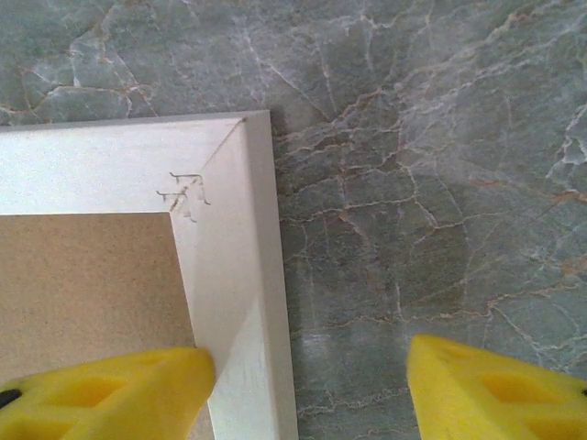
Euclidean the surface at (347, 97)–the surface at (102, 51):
63 mm
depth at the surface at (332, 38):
82 mm
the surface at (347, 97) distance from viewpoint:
86 mm
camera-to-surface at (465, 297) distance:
101 mm
